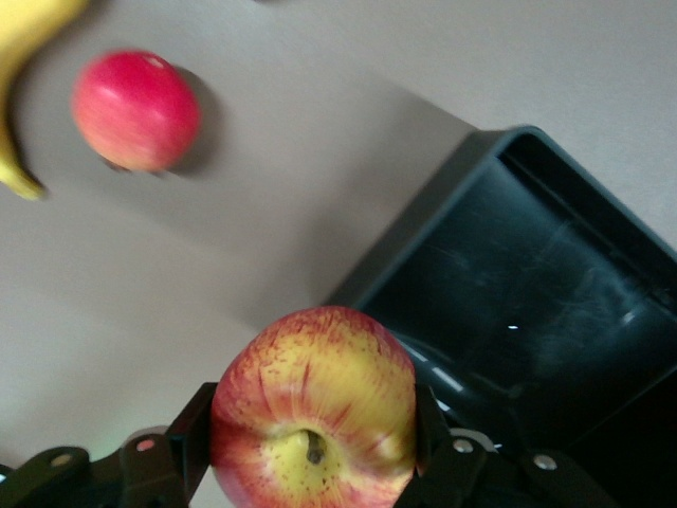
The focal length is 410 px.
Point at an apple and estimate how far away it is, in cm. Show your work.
Location: (313, 406)
Endpoints: (212, 406), (415, 406)
Size in pixels = 415 - 212 = 203 px
True size ~ 6.6 cm
Depth = focal length * true size / size in pixels = 410 * 6.6 / 203 = 13.3 cm
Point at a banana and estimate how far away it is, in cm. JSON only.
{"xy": [29, 21], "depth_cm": 27.6}
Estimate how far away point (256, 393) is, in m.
0.12
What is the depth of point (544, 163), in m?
0.27
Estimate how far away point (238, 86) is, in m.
0.31
